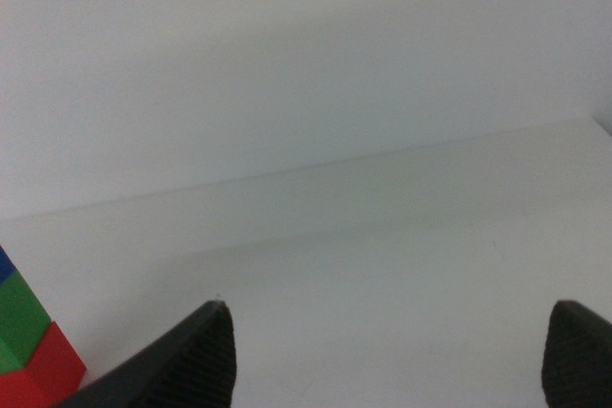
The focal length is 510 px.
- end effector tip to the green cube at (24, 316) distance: 12.8 inches.
